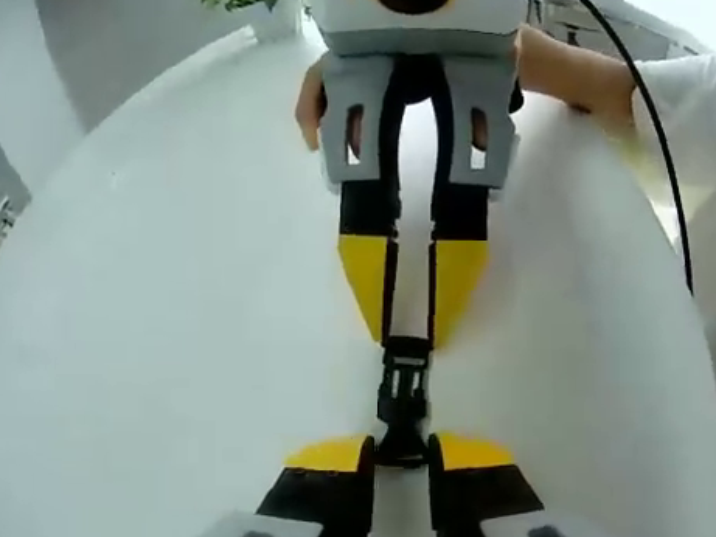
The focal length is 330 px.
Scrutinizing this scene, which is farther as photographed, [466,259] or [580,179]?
[580,179]

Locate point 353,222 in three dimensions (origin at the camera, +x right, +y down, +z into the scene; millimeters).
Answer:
(-2, -20, 140)

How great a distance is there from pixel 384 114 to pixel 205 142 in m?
0.302

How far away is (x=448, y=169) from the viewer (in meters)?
0.129

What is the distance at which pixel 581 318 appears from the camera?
14.3 centimetres

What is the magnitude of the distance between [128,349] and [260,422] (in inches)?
4.80

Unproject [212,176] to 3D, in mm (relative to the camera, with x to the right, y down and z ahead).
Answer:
(-143, -89, 288)

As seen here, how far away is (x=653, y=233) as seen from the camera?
0.539ft

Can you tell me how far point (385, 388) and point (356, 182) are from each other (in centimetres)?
9.1

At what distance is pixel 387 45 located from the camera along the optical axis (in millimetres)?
115

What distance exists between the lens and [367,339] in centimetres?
16.1

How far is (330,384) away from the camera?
0.493 feet

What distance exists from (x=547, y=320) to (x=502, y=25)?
14.0cm

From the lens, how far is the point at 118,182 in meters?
0.355

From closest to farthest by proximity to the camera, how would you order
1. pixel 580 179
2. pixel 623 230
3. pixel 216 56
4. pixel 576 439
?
pixel 576 439
pixel 623 230
pixel 580 179
pixel 216 56

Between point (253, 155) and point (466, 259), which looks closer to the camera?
point (466, 259)

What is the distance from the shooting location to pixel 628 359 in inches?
4.83
